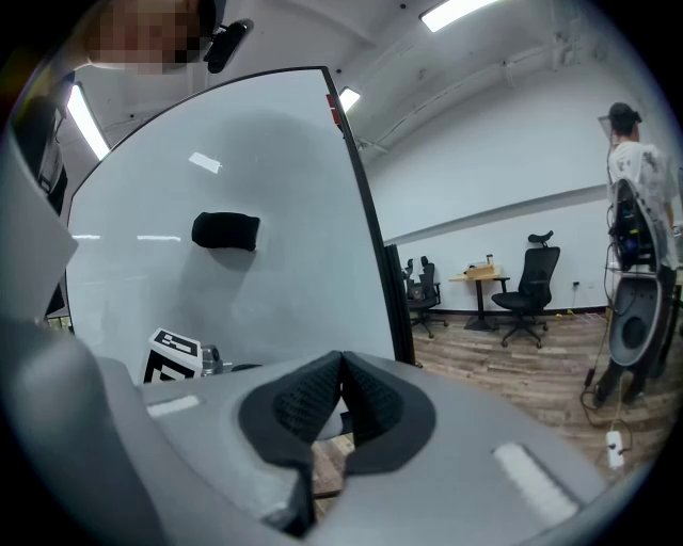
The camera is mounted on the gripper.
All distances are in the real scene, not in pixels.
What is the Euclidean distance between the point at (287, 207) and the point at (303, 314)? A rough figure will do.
Roughly 0.2 m in a straight line.
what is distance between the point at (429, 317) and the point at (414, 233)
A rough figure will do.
Close to 1.4 m.
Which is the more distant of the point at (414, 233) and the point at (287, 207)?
My answer is the point at (414, 233).
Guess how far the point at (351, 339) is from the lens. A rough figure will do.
About 0.3 m from the camera.
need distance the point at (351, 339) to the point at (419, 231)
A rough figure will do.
It's about 2.6 m.
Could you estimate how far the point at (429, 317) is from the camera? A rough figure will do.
It's 2.3 m away.
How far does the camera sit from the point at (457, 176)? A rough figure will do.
That's 1.8 m.
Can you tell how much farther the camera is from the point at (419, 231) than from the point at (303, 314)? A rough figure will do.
It's 2.2 m farther away.
